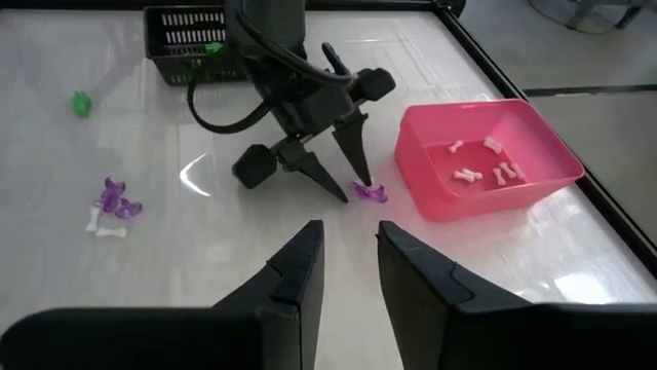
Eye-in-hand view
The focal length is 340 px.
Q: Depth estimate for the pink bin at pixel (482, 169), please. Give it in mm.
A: 433
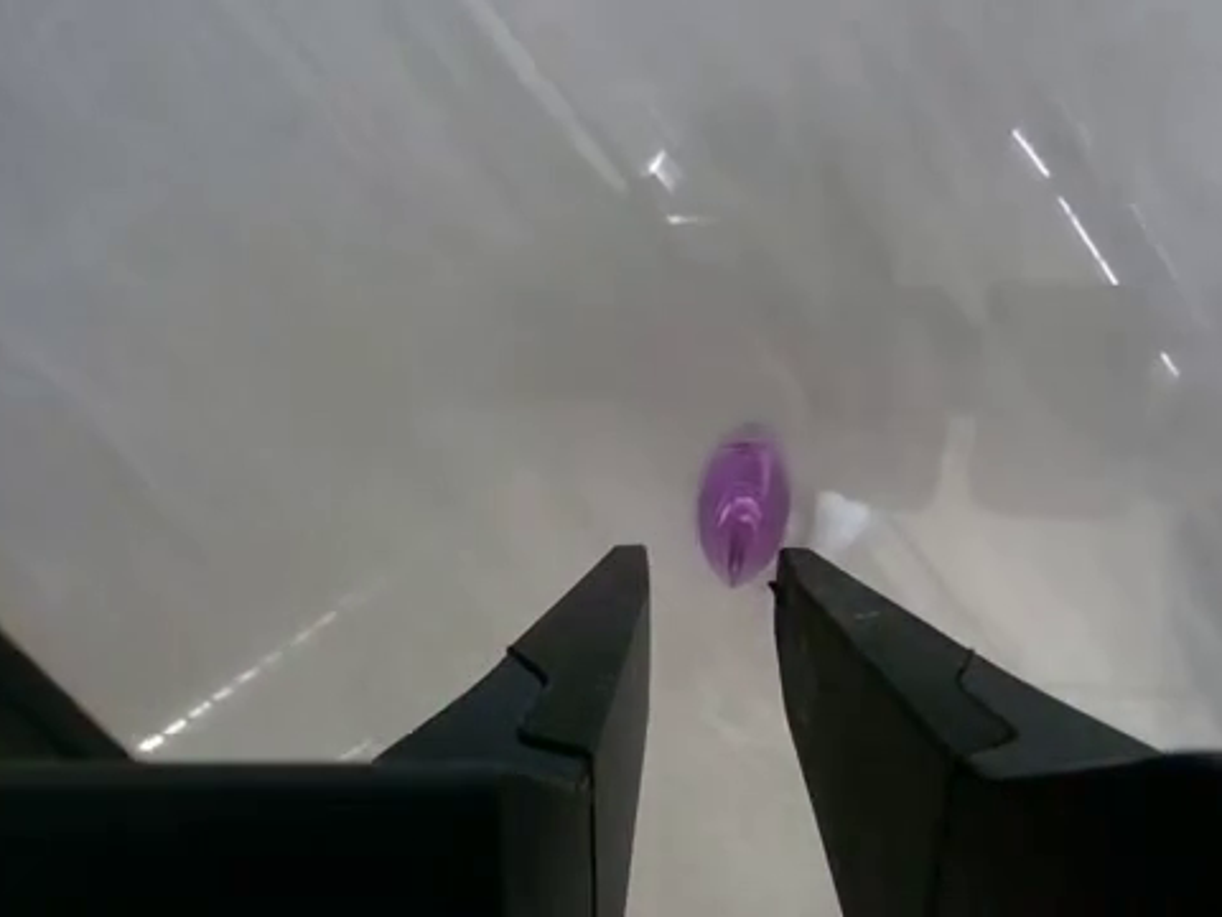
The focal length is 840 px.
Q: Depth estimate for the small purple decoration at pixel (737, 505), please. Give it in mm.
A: 135
